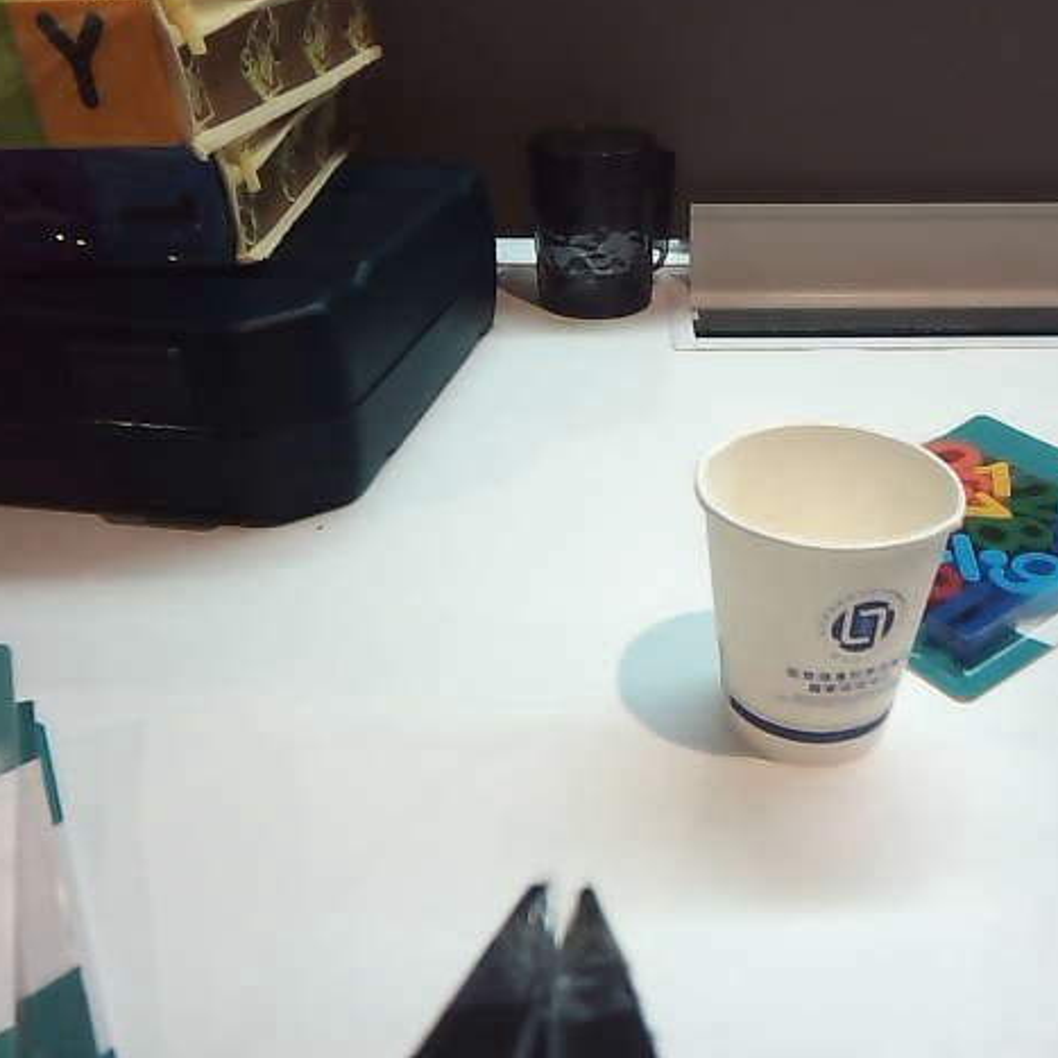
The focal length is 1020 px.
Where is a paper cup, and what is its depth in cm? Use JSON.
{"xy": [828, 587], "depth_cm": 27.0}
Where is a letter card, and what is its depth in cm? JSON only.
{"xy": [1047, 553], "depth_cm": 39.6}
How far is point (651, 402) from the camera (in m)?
0.535
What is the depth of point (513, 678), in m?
0.347
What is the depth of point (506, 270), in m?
0.718
